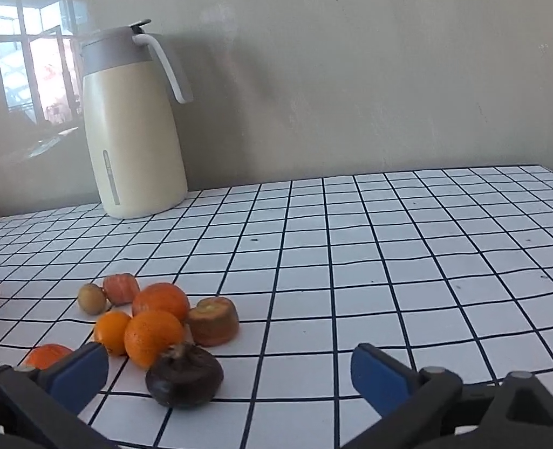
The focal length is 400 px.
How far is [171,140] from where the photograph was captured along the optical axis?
21.99 inches

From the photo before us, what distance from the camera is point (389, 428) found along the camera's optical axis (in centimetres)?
6.6

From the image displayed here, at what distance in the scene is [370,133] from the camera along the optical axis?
622 mm

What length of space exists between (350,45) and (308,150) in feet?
0.603

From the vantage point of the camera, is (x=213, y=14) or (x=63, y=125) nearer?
(x=213, y=14)

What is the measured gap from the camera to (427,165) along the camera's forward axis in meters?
0.629

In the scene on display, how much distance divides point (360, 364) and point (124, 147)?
48.1cm

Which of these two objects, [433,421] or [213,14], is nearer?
[433,421]

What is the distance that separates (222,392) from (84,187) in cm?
60.2

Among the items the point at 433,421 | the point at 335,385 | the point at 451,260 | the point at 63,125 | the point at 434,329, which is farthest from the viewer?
the point at 63,125

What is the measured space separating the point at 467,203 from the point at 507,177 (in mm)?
145

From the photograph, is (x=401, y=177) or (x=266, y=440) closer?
(x=266, y=440)

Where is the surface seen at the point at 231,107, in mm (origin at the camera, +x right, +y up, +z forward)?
(-69, 189, 627)

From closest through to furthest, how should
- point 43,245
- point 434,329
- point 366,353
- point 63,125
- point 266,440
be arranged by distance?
point 366,353, point 266,440, point 434,329, point 43,245, point 63,125

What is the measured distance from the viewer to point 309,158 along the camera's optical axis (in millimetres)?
643

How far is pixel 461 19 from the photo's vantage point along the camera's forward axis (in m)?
0.540

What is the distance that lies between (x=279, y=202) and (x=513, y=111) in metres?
0.435

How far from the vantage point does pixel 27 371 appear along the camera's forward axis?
0.081 m

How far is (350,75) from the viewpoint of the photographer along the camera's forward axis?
0.594 meters

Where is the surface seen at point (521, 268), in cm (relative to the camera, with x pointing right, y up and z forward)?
(21.7, -3.4, 30.6)

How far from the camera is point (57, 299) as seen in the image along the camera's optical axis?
1.151ft

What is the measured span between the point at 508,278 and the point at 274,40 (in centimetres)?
47.8

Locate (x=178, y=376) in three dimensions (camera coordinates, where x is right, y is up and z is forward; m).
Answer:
(-0.053, -0.084, 0.207)
